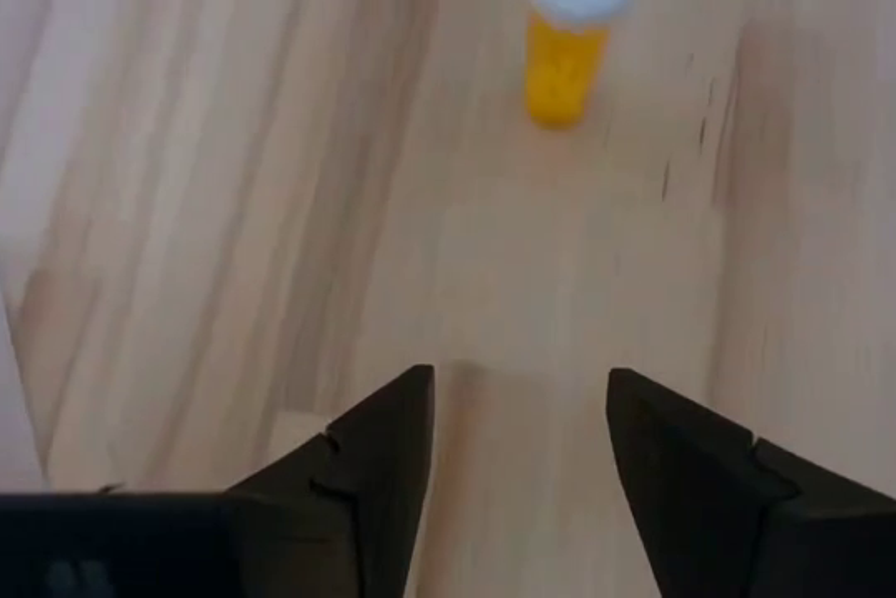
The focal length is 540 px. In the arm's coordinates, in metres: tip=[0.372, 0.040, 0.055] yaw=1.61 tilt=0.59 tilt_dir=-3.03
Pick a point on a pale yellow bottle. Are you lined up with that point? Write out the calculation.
Pale yellow bottle: pixel (561, 57)
Going straight down, the gripper lands at: (524, 412)
Offset right in the image ≈ 0.012 m
Offset up in the image ≈ 0.096 m
Image right, in the arm's axes = (cos(yaw), sin(yaw)) = (cos(1.61), sin(1.61)) = (-0.039, 0.999)
Image up, in the arm's axes = (-sin(yaw), cos(yaw)) = (-0.999, -0.039)
Move = offset right × image right + offset up × image up = 0.012 × (-0.039, 0.999) + 0.096 × (-0.999, -0.039) = (-0.096, 0.008) m
Goal = tip + move = (0.372, 0.040) + (-0.096, 0.008) = (0.276, 0.048) m
Length of the move = √((-0.096)² + 0.008²) = 0.096 m
Lined up (within 0.02 m)? 0.096 ≥ 0.02, so no
